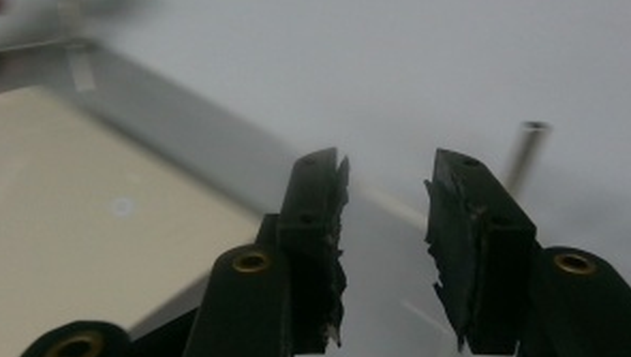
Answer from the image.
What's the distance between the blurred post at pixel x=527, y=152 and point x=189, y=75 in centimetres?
~20.2 cm
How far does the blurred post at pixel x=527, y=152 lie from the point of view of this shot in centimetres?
~20.2 cm
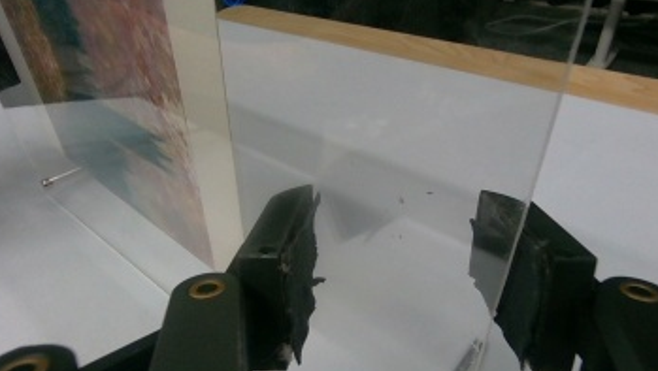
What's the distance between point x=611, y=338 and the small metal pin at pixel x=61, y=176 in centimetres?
~38.1 cm
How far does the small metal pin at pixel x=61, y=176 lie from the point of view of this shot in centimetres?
~33.9 cm
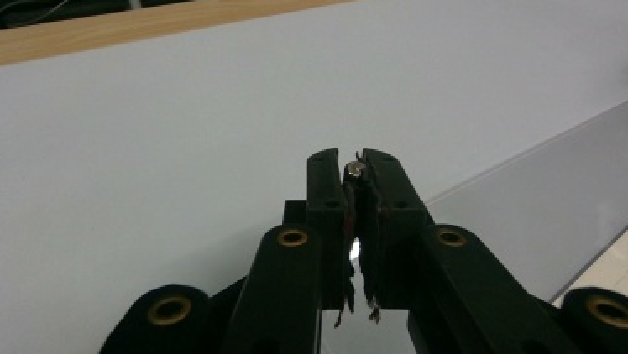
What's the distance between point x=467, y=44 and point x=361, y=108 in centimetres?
~13.0 cm
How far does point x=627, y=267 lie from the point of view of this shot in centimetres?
~15.9 cm
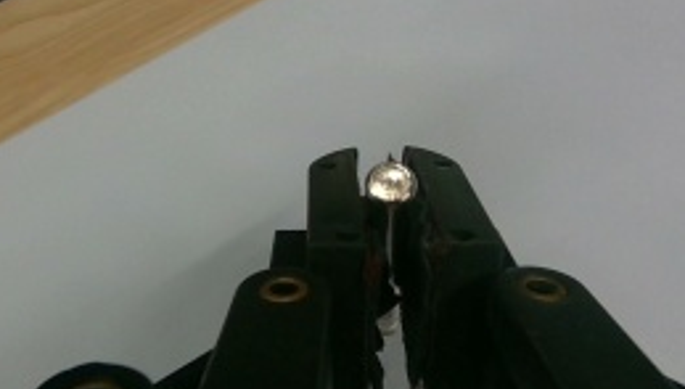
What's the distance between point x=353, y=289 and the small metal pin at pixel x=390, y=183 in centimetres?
~2.3 cm
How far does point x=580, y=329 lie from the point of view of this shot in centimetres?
~6.6 cm
